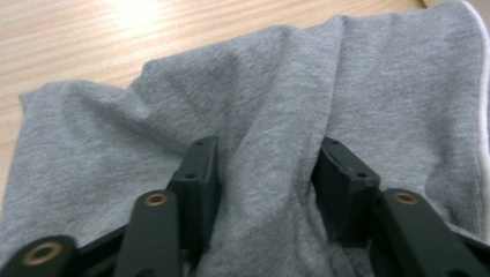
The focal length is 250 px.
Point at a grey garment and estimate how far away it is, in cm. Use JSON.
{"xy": [366, 81], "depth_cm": 9.8}
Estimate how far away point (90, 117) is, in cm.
9.7
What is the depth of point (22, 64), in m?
0.136
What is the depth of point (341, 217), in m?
0.072
